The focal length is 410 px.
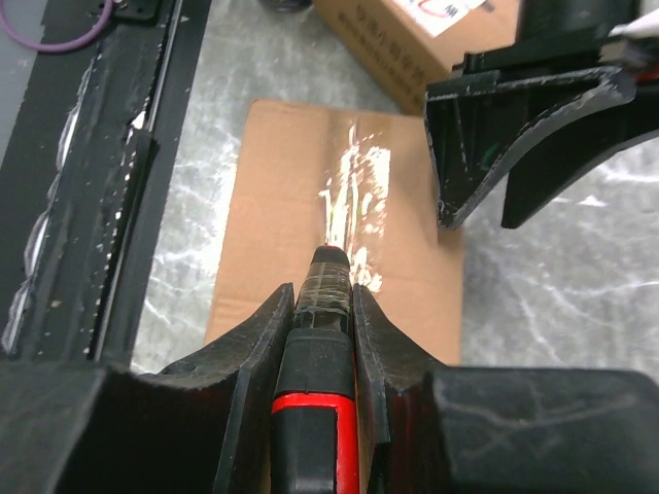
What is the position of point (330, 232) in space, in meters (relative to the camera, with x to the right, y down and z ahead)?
(-0.005, -0.008, 0.273)

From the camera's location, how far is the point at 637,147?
425 millimetres

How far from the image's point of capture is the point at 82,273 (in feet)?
1.17

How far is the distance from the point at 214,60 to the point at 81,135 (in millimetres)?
152

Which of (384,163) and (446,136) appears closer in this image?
(446,136)

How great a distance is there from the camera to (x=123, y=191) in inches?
14.98

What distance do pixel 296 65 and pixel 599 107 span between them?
1.080 ft

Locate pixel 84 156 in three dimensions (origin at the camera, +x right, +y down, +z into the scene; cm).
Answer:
(-24.2, -8.4, 38.4)

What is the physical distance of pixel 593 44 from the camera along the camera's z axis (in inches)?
6.74

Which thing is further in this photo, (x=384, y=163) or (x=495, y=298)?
(x=495, y=298)

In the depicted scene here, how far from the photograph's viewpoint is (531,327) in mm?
369

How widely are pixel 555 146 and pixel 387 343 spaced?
0.22 meters

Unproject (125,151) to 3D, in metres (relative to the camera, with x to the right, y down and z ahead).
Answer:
(-0.206, -0.090, 0.390)

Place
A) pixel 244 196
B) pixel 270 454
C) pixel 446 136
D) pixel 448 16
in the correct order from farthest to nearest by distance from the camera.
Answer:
1. pixel 448 16
2. pixel 244 196
3. pixel 446 136
4. pixel 270 454

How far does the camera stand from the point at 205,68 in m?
0.42

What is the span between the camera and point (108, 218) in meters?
0.37

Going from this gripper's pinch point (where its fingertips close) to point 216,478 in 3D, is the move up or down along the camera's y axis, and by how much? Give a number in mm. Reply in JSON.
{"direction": "down", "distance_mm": 19}

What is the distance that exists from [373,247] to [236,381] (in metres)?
0.21

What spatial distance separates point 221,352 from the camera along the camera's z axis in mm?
86

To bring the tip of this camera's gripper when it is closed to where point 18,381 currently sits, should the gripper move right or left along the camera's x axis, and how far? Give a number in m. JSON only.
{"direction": "left", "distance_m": 0.021}

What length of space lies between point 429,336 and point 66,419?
0.24 m

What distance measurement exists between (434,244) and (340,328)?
0.17 meters

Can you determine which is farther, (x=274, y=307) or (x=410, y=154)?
(x=410, y=154)

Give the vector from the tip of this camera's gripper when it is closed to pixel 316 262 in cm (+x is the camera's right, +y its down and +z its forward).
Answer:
(-0.3, -1.1, 0.6)

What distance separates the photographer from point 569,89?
171mm

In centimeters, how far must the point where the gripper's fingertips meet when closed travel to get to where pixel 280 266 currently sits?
12.0

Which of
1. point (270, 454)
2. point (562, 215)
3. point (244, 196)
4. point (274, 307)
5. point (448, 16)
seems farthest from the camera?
point (562, 215)
